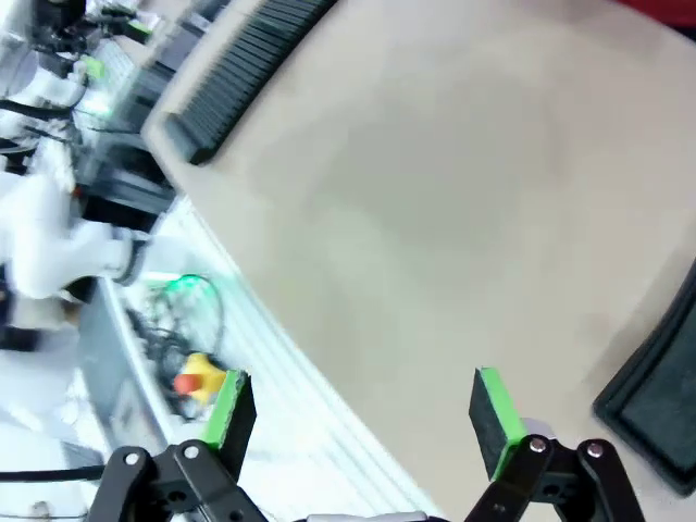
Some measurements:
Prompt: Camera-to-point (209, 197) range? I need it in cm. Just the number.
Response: 61.4

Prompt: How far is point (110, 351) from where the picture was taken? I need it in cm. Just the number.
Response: 90.3

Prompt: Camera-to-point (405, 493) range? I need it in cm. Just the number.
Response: 51.1

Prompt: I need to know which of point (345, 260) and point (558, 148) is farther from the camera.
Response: point (345, 260)

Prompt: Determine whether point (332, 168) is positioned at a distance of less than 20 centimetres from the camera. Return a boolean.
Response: false

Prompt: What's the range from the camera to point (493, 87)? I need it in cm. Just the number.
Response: 39.4

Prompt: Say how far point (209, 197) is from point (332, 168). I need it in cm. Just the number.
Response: 24.5

